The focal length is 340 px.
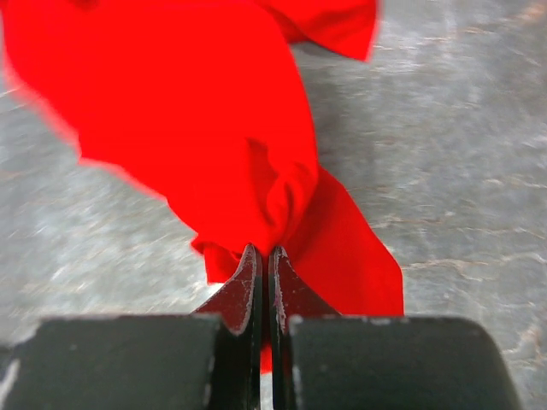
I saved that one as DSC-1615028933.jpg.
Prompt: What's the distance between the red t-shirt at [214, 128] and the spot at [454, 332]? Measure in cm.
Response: ~22.7 centimetres.

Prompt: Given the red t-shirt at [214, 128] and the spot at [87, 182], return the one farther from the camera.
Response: The spot at [87, 182].

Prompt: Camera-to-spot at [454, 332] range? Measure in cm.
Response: ~3.3 centimetres.

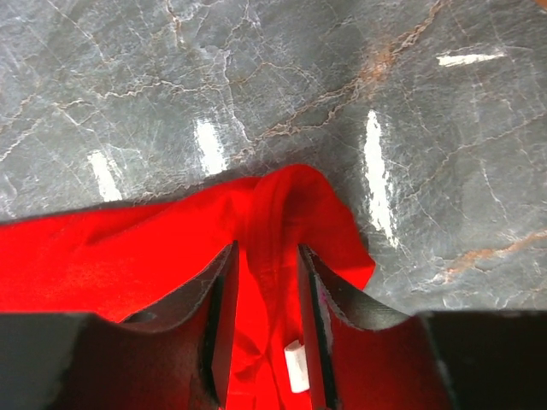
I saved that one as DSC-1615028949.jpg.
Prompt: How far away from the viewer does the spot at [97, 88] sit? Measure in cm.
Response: ~15.5 centimetres.

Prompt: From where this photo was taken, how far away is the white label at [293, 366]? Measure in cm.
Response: ~18.2 centimetres.

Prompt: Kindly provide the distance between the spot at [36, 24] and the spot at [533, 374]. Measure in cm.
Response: ~20.0 centimetres.

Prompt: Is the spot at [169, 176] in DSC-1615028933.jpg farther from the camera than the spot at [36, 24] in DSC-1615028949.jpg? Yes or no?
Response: Yes.

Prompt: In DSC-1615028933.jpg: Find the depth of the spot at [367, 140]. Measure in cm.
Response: ~29.0 centimetres.

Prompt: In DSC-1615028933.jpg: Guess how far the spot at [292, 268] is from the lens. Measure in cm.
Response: ~11.2 centimetres.

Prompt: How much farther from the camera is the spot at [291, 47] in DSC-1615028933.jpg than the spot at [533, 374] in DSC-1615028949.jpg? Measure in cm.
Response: 27.5 centimetres.

